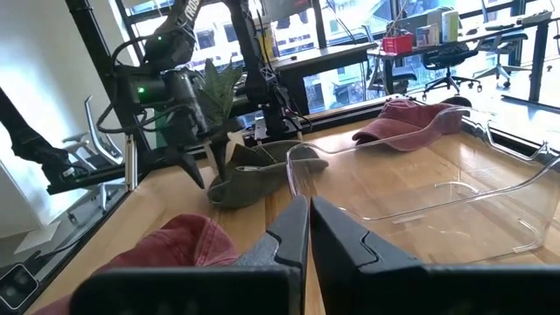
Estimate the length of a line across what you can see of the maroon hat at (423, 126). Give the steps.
True span ≈ 17.7 cm
Edges: (371, 122), (459, 130)
Span in pixels = sqrt((459 - 371)^2 + (130 - 122)^2) = 88 px
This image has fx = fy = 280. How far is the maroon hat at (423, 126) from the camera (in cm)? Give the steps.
Distance = focal length * true span / span in pixels = 280 * 17.7 / 88 = 56.3 cm
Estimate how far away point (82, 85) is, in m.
3.12
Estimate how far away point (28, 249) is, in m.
2.55
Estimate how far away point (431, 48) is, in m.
2.44
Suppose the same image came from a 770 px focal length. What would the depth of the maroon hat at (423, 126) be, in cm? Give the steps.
Distance = focal length * true span / span in pixels = 770 * 17.7 / 88 = 154.9 cm
